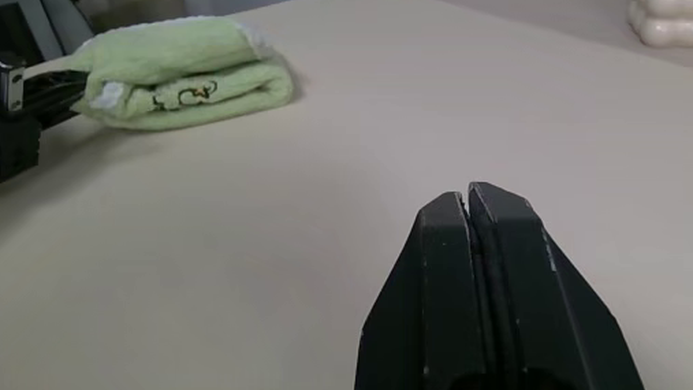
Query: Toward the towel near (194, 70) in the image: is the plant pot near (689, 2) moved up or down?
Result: Down.
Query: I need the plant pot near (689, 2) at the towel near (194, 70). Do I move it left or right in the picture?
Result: Left.
